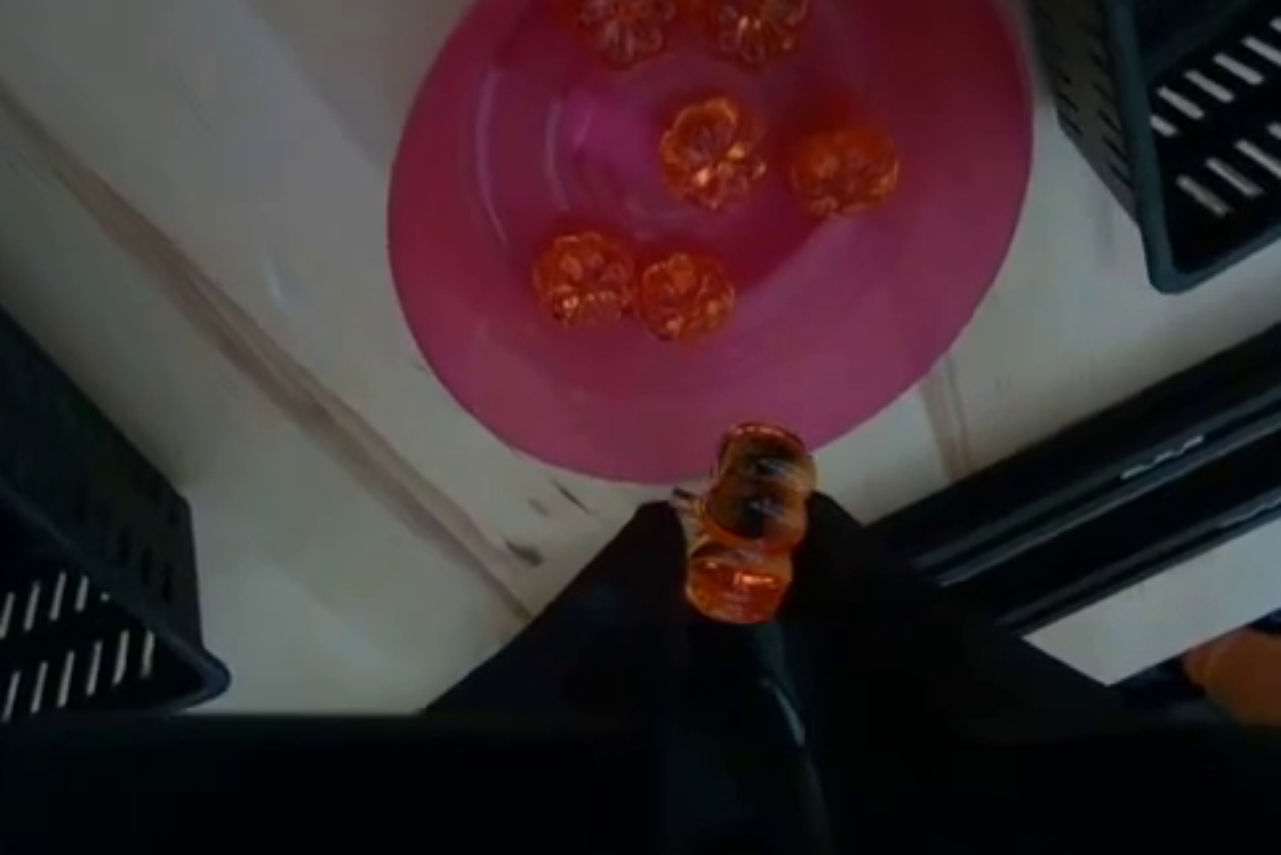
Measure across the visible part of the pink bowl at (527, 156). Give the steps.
Real size ≈ 13.6 cm
Edges: (393, 195), (1021, 195)
Size in pixels = 1021 - 393 = 628 px
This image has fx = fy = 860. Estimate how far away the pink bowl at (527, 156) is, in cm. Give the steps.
Distance = focal length × real size / size in pixels = 860 × 13.6 / 628 = 18.6 cm
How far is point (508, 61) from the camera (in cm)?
16.9
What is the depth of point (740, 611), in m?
0.094
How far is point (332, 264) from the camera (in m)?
0.189
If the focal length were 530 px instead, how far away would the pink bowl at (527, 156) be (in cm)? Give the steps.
Distance = focal length × real size / size in pixels = 530 × 13.6 / 628 = 11.5 cm
